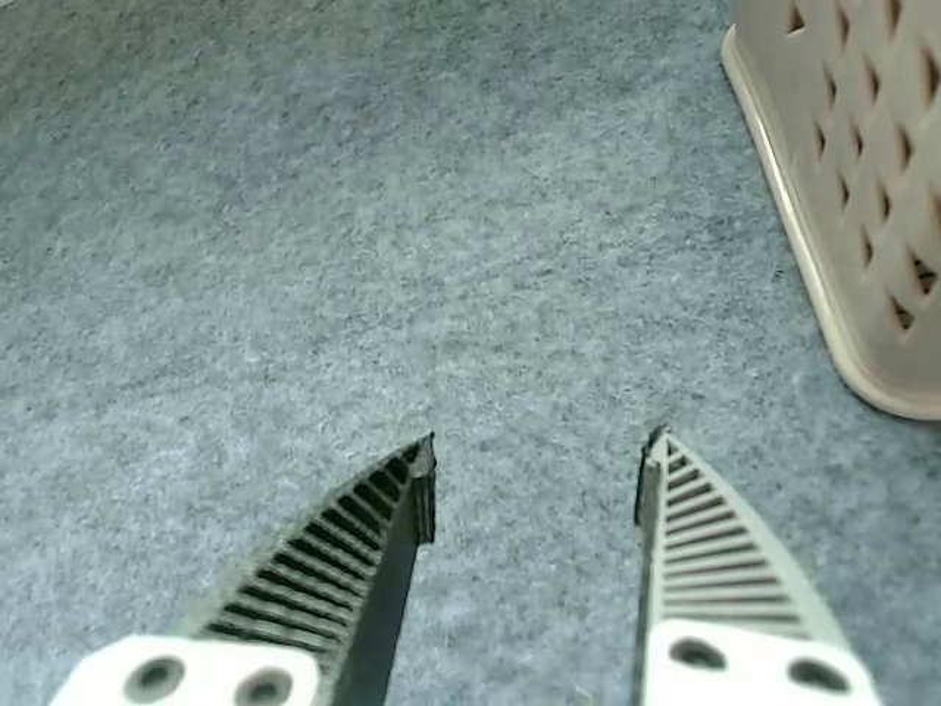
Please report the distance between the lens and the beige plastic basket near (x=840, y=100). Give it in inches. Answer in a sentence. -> It's 5.2 inches away.
